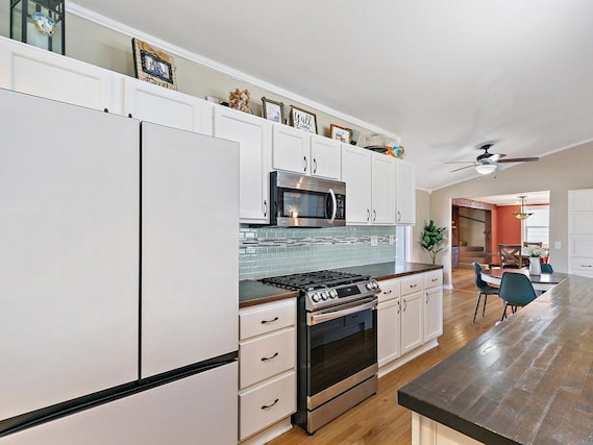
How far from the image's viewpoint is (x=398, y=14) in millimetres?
2051

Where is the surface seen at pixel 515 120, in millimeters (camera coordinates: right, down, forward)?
(2829, -1317, 4116)

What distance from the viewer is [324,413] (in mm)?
2189

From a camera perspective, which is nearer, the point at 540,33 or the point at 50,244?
the point at 50,244

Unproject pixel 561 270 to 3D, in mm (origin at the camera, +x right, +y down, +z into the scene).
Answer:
(4593, 832, 5492)

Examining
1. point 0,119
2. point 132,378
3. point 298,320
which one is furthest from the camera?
point 298,320

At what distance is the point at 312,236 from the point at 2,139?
2.32m

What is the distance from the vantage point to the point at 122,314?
54.1 inches

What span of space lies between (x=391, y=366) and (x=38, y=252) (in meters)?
2.86

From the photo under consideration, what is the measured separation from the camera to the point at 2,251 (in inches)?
44.7

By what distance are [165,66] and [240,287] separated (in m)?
1.52

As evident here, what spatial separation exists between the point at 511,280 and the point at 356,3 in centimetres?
318

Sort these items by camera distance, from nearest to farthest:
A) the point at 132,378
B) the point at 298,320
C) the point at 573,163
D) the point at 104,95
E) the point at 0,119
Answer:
the point at 0,119, the point at 132,378, the point at 104,95, the point at 298,320, the point at 573,163

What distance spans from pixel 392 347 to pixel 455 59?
2502mm

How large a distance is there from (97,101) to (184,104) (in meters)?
0.47

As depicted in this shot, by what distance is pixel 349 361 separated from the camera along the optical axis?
7.76ft

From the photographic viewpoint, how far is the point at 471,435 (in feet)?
2.31

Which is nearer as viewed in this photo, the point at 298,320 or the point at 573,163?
the point at 298,320

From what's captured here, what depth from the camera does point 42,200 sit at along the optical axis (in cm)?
120

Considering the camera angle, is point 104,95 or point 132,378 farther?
point 104,95

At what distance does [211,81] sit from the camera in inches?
98.0

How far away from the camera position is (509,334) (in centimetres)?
128

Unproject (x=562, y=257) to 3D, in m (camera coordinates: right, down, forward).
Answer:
(4.62, 0.62, 5.50)
